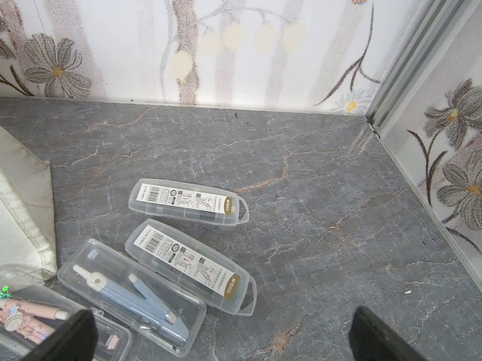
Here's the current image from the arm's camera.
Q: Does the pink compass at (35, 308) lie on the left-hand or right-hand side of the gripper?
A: Left.
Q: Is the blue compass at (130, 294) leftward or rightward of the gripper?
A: Left.
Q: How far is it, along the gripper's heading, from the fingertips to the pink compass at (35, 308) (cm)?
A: 8.8 centimetres.
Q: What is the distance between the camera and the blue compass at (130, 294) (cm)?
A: 24.4 centimetres.
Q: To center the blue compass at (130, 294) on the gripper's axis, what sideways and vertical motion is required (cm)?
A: Left 8.5 centimetres, then down 11.2 centimetres.
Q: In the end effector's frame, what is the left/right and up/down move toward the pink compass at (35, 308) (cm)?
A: Left 16.0 centimetres, then down 10.4 centimetres.
